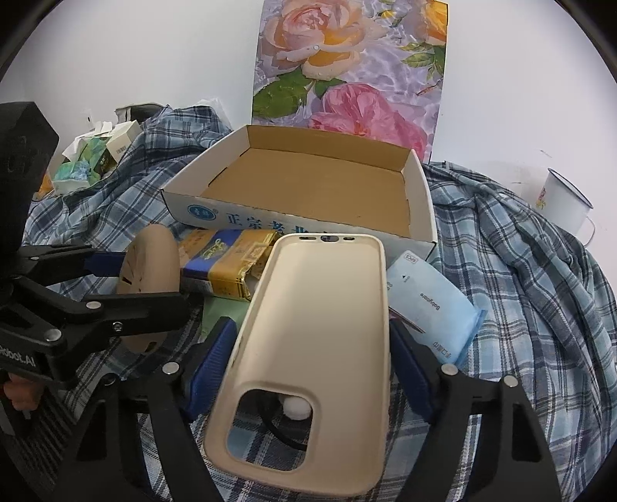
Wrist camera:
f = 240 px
* **the spot at pixel [452, 294] depth (centimetres):** 11.7
* **range to the spot at pixel [230, 80] (centimetres):** 34.8
* **the spot at pixel [332, 171] depth from viewpoint (centimetres):** 27.7
* **the spot at pixel [251, 328] or the spot at pixel [412, 364] farther away:** spot at pixel [251, 328]
* **the spot at pixel [127, 300]-the spot at pixel [267, 99] closer to camera:** spot at pixel [127, 300]
* **Distance (the spot at pixel [452, 294], the spot at pixel [332, 171]) (centimetres):** 21.1
